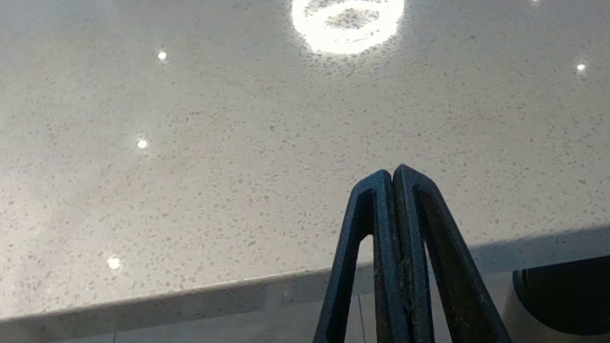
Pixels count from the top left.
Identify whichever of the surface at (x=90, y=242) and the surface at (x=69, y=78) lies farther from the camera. the surface at (x=69, y=78)
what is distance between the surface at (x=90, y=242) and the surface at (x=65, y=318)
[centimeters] roughly 5.7 cm
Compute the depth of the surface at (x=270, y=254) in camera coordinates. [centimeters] roughly 36.0 cm
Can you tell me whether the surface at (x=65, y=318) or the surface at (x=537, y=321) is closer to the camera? the surface at (x=65, y=318)
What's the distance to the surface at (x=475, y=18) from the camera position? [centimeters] roughly 51.0 cm
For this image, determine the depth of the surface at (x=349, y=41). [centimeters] roughly 51.9 cm
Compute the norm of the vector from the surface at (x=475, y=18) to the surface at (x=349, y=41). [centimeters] roughly 12.0 cm
